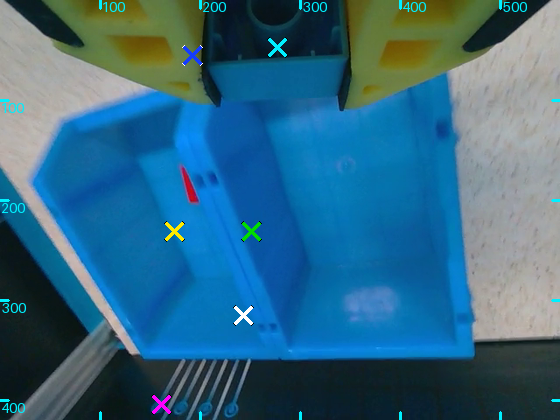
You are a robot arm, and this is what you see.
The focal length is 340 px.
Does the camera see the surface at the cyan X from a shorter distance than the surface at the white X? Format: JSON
{"answer": true}
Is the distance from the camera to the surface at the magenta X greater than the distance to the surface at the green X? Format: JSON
{"answer": true}
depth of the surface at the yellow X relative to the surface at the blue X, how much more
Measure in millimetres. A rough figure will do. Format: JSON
{"answer_mm": 336}
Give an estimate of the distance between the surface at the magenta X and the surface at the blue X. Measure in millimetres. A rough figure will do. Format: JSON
{"answer_mm": 500}
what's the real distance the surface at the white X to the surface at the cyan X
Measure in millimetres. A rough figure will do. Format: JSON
{"answer_mm": 302}
